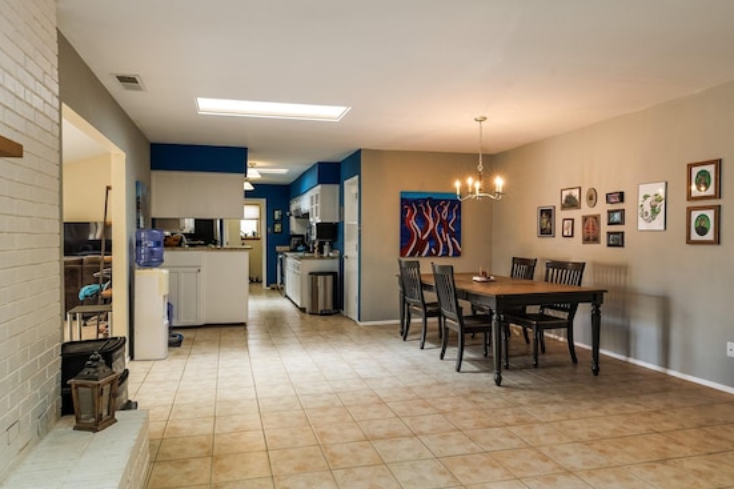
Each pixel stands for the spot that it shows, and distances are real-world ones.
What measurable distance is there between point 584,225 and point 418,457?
365cm

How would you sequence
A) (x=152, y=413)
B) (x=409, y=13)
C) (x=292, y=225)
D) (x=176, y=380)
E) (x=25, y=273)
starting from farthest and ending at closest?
(x=292, y=225), (x=176, y=380), (x=152, y=413), (x=409, y=13), (x=25, y=273)

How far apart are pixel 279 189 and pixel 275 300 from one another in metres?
3.36

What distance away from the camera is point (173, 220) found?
6.70 metres

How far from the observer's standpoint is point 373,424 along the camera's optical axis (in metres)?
3.13

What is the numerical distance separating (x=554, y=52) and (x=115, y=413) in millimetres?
3285

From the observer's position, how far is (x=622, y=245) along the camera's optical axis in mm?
4868

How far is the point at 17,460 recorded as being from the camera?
71.9 inches

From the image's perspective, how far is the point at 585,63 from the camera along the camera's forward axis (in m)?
3.37

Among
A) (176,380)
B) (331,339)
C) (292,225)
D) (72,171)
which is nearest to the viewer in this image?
(176,380)

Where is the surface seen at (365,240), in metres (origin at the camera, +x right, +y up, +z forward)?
(-0.03, 0.05, 6.56)

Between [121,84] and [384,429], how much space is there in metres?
3.19

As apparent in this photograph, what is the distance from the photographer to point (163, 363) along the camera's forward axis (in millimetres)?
4508

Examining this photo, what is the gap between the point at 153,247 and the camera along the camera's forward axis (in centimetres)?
477

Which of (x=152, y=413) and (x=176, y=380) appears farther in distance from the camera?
(x=176, y=380)

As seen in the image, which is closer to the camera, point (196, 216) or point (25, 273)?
point (25, 273)

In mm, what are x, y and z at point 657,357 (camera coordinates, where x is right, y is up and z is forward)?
(2610, -1020, 4494)

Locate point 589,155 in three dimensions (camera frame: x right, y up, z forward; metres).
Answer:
(2.36, 0.95, 5.26)

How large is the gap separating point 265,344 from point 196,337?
3.00ft

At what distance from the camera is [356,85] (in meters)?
3.81

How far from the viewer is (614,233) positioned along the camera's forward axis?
16.2 feet

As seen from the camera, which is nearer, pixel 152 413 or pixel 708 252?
pixel 152 413

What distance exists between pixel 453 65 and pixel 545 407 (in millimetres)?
2485
